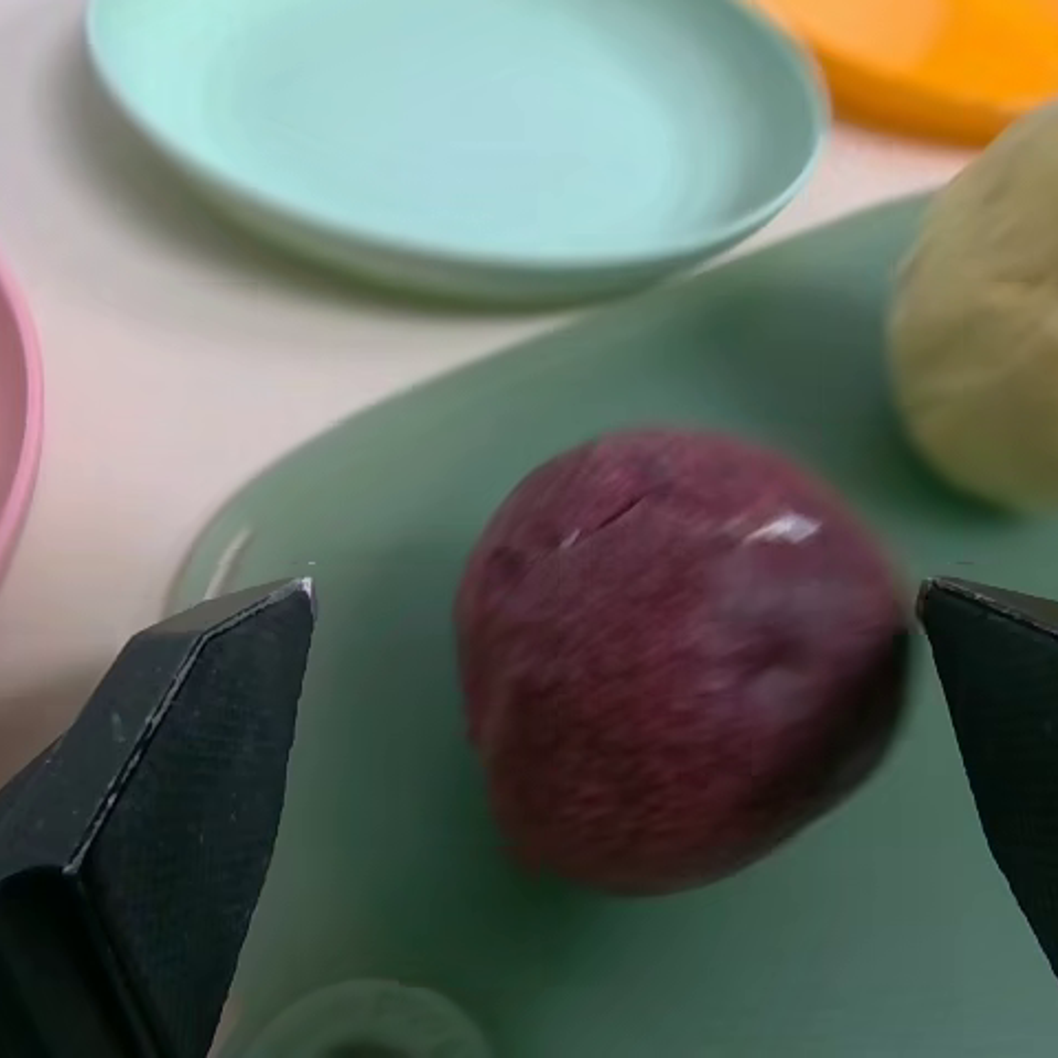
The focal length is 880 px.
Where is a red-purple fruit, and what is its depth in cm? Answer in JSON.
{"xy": [684, 649], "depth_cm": 8.8}
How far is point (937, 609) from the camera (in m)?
0.100
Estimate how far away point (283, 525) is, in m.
0.155
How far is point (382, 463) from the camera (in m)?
0.168
